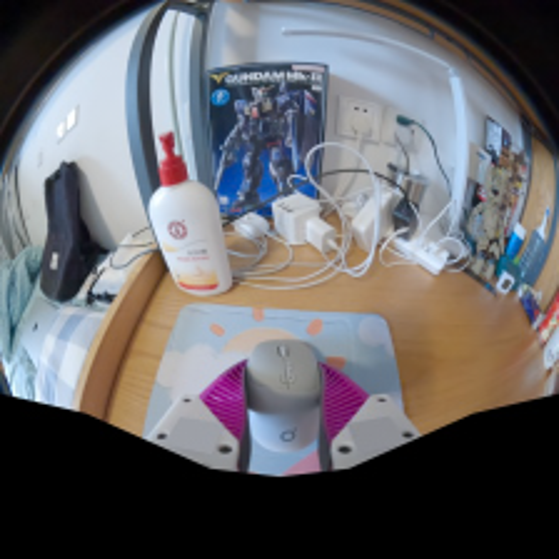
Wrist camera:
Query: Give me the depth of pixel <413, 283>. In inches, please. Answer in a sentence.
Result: The distance from the camera to pixel <413, 283> is 11.5 in.
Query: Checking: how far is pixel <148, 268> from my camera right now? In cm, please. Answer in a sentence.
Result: The camera sees pixel <148, 268> at a depth of 27.3 cm.
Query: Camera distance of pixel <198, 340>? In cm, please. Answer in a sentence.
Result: Looking through the camera, pixel <198, 340> is about 23.1 cm away.
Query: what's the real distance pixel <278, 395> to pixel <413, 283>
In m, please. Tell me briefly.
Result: Straight-line distance, pixel <278, 395> to pixel <413, 283>: 0.277 m.
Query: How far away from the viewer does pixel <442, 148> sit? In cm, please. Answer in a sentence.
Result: From the viewpoint of this photo, pixel <442, 148> is 29.5 cm away.
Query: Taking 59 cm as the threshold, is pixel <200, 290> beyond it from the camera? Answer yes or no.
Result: No.
